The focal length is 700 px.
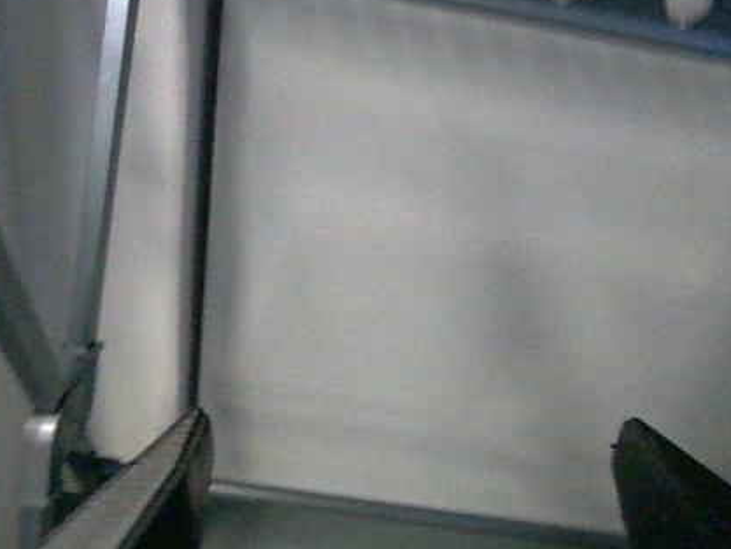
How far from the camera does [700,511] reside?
0.08 metres

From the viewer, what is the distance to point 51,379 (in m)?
0.74

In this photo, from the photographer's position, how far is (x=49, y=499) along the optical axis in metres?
0.77

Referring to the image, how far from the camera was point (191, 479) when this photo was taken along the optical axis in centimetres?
8.4

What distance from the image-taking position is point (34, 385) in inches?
28.14

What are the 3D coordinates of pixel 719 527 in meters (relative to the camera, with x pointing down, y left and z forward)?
(0.028, -0.039, 0.076)

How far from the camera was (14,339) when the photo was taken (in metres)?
0.63

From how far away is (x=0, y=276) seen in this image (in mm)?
577

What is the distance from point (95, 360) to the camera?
0.84 metres

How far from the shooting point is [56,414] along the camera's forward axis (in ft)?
2.53
